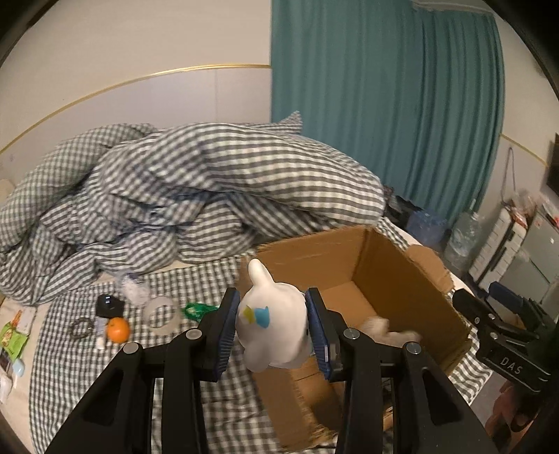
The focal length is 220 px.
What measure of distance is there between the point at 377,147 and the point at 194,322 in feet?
6.644

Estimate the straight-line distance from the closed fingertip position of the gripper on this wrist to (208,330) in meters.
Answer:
0.060

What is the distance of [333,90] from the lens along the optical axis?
1254mm

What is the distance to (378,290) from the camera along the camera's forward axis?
376mm

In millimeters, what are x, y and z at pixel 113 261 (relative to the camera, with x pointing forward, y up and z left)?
(432, -55, 394)

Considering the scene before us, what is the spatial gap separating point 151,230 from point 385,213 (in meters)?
1.973

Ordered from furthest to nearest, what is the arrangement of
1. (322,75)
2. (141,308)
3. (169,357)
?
1. (322,75)
2. (141,308)
3. (169,357)

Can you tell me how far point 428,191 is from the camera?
1.801 meters

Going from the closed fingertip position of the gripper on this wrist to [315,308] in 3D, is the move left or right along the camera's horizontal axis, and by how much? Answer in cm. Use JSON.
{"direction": "right", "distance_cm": 2.0}

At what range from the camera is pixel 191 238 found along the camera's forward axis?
1.624 ft

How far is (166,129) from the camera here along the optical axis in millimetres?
368

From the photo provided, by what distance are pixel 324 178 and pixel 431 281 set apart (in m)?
0.249

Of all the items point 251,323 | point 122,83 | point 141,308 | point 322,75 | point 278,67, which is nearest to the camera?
point 251,323

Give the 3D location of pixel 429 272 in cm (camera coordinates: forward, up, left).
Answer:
(26.3, -5.1, -24.1)

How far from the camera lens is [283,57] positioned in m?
1.004

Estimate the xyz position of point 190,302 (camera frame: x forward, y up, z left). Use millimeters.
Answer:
(416, -133, 170)

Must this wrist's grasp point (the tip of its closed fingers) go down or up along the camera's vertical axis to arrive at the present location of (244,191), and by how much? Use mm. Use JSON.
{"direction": "up", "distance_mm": 124}

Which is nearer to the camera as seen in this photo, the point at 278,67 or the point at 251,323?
the point at 251,323

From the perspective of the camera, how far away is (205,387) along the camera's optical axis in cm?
28.0

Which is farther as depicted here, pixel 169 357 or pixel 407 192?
pixel 407 192

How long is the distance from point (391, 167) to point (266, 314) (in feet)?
7.524

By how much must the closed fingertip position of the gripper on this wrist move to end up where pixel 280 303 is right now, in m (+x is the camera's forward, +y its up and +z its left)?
(-0.036, 0.006, -0.004)

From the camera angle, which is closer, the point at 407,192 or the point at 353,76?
the point at 353,76

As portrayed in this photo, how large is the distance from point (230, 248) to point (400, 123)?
2.044 metres

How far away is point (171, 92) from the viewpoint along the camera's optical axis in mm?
903

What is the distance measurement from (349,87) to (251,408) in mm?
1856

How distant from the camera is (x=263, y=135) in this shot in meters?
0.372
